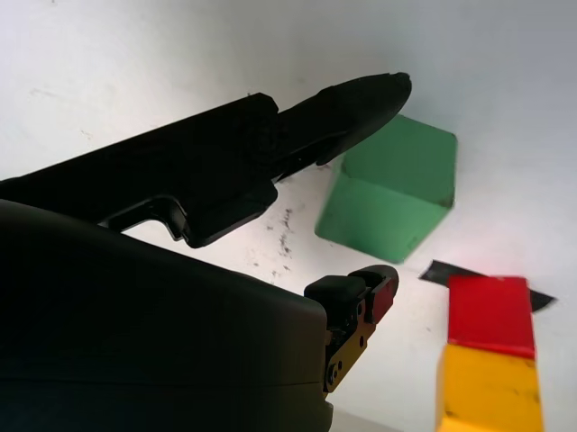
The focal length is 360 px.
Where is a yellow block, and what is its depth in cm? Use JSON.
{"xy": [488, 391], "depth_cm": 19.7}
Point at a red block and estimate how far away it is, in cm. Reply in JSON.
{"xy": [489, 308], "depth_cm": 22.3}
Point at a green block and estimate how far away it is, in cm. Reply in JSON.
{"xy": [391, 195], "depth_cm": 13.9}
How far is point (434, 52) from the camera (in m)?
0.14
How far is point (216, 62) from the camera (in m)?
0.17
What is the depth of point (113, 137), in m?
0.24
